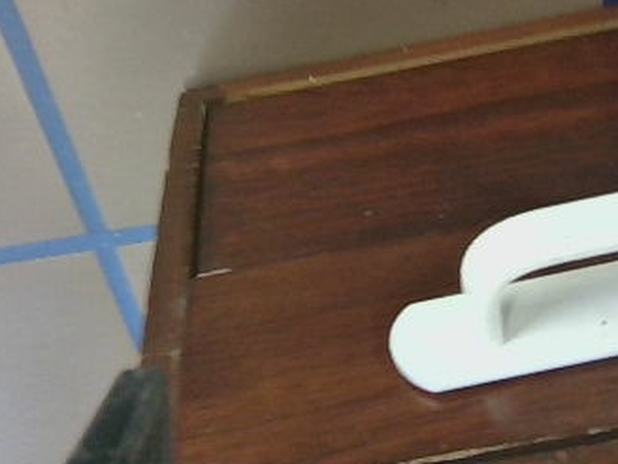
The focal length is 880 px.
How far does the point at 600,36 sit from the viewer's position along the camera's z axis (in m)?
0.337

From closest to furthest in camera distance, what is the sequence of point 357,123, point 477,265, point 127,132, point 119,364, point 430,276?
point 477,265
point 430,276
point 357,123
point 127,132
point 119,364

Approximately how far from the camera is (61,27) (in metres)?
0.349

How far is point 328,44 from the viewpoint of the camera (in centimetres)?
35.6

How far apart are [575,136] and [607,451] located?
0.122m

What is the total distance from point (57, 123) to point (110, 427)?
272mm

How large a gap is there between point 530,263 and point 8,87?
24.0 centimetres

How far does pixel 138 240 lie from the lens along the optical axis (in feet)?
1.384

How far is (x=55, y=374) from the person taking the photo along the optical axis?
0.479 metres

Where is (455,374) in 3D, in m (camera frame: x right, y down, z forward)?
(0.037, 0.036, 0.226)

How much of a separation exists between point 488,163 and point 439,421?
104 millimetres

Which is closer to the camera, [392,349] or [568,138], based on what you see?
[392,349]

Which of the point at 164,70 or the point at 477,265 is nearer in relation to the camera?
the point at 477,265

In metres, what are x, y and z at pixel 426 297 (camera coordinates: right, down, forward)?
(0.034, 0.019, 0.253)

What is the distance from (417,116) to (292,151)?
4.8cm

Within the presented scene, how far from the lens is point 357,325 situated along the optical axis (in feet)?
0.819

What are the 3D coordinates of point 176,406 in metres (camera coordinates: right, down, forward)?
(-0.035, 0.046, 0.240)

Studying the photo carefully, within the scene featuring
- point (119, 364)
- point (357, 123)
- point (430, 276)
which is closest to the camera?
point (430, 276)

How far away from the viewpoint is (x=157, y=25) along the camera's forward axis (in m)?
0.349

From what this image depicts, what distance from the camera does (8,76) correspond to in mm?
362

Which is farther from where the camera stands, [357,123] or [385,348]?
[357,123]

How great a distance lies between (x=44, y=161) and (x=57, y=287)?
76 mm

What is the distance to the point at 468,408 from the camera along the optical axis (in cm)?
22.3
